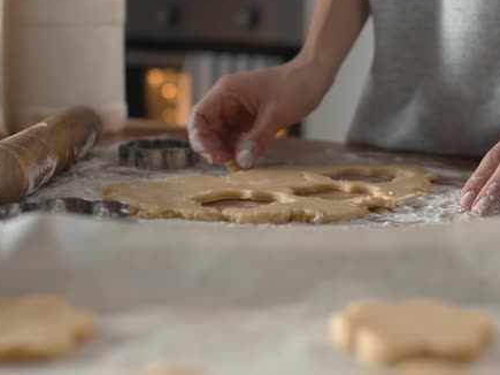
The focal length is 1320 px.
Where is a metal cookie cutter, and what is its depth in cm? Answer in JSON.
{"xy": [68, 207], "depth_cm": 85.1}
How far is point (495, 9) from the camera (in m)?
1.117
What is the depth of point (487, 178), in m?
0.906
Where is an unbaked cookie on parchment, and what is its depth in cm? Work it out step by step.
Location: (409, 330)
Edge pixels: (328, 329), (493, 331)
Apparent size = sqrt((493 - 328)^2 + (331 - 329)^2) = 165 px
Real size: about 8.3 cm
Depth = focal length * real size / apparent size = 1320 * 8.3 / 165 = 66.4 cm
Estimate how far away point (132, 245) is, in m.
0.709
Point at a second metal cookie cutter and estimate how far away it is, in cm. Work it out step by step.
Location: (158, 154)
Edge pixels: (118, 153), (199, 157)
Apparent size = sqrt((199 - 118)^2 + (157 - 153)^2) = 81 px
Real size: about 6.6 cm
Depth = focal length * real size / apparent size = 1320 * 6.6 / 81 = 107.6 cm
